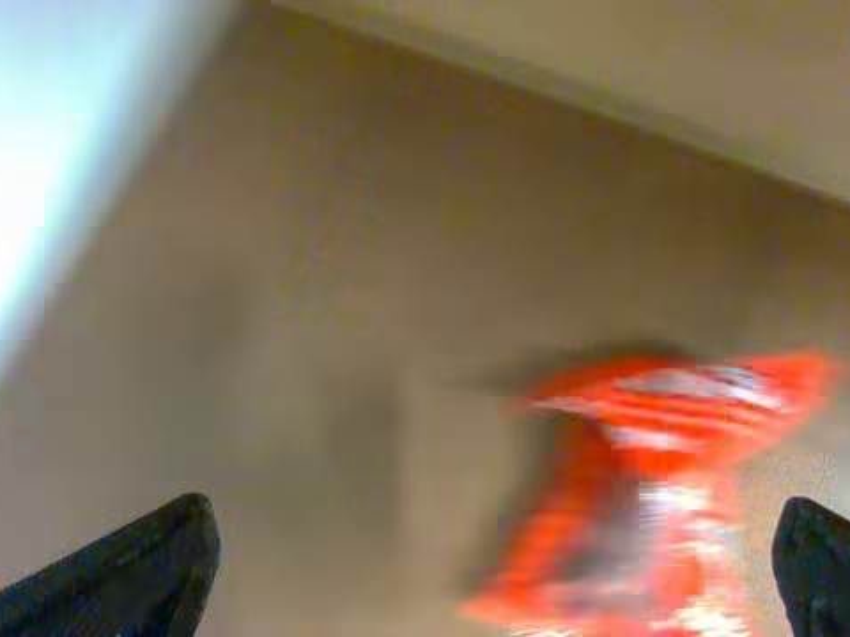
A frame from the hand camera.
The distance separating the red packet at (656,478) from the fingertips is 164 millimetres.
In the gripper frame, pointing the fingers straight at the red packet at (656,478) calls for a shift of 68 millimetres right and 91 millimetres down.
